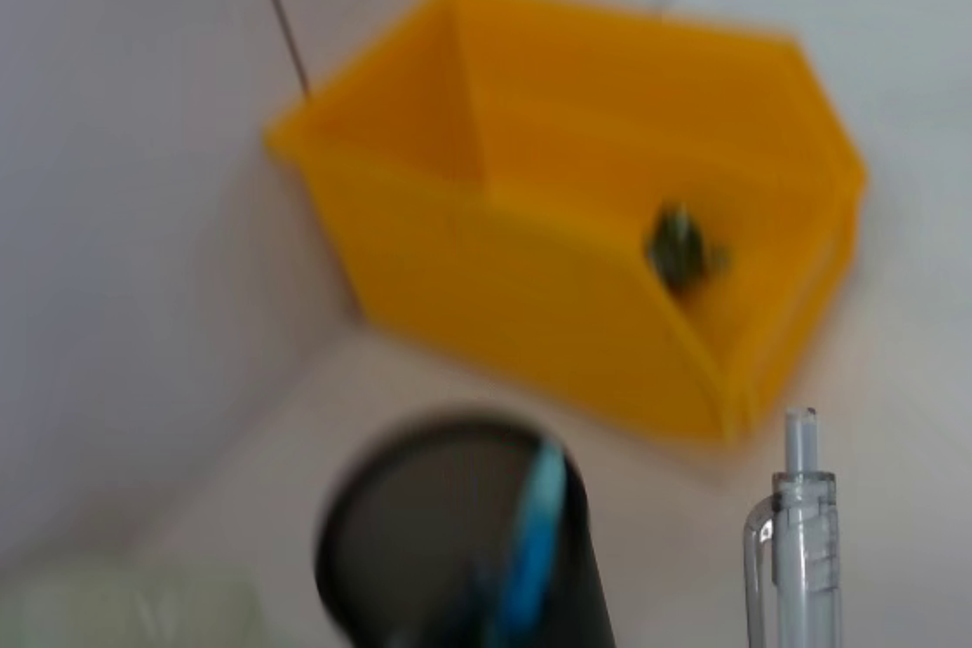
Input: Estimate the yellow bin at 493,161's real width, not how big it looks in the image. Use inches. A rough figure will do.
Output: 9
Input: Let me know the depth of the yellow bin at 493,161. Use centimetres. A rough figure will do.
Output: 56
